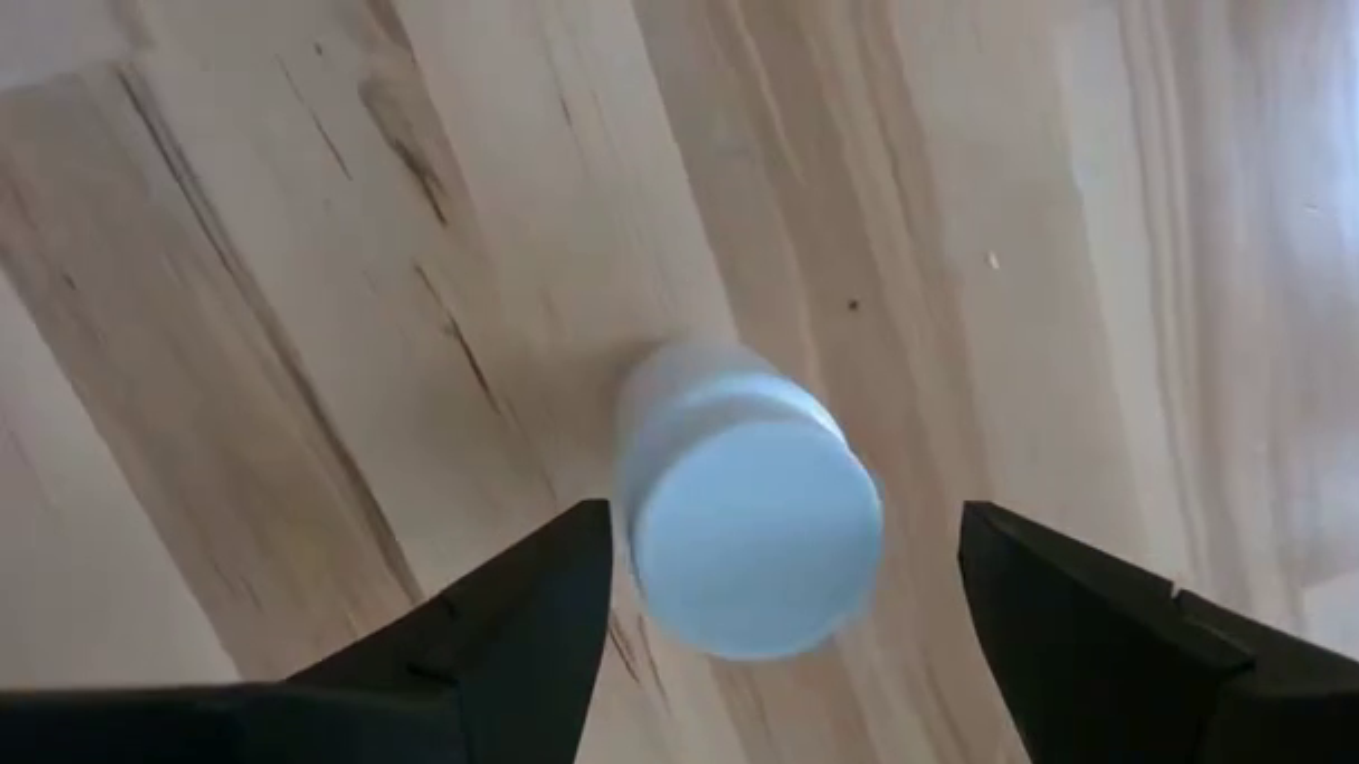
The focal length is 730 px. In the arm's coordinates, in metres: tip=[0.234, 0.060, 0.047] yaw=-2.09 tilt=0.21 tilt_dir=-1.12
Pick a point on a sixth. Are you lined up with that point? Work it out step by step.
Sixth: pixel (743, 519)
Spot straight below the gripper: (797, 526)
Gap right in the picture ≈ -0.010 m
Gap up in the picture ≈ 0.006 m
Picture right, in the arm's axes = (cos(yaw), sin(yaw)) = (cos(-2.09), sin(-2.09)) = (-0.496, -0.868)
Picture up, in the arm's axes = (-sin(yaw), cos(yaw)) = (0.868, -0.496)
Move = gap right * picture right + gap up * picture up = -0.010 * (-0.496, -0.868) + 0.006 * (0.868, -0.496) = (0.010, 0.006) m
New position = tip + move = (0.234, 0.060) + (0.010, 0.006) = (0.244, 0.066) m
Distance to move = sqrt(0.010^2 + 0.006^2) = 0.012 m
Lined up (within 0.02 m)? 0.012 < 0.02, so yes
